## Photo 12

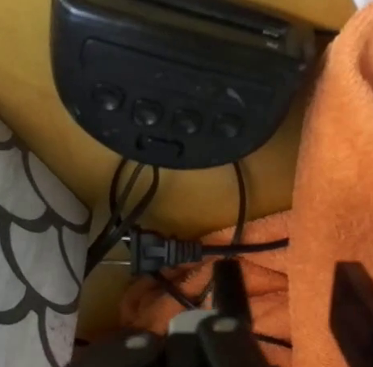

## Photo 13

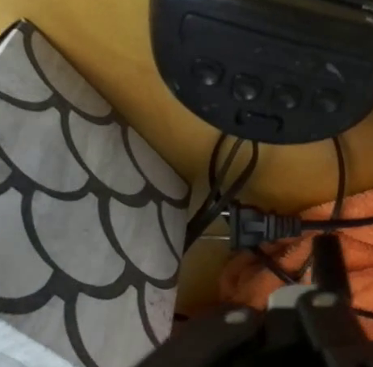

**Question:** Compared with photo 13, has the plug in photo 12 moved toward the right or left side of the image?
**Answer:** Left

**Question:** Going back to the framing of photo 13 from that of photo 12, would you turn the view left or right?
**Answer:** Left

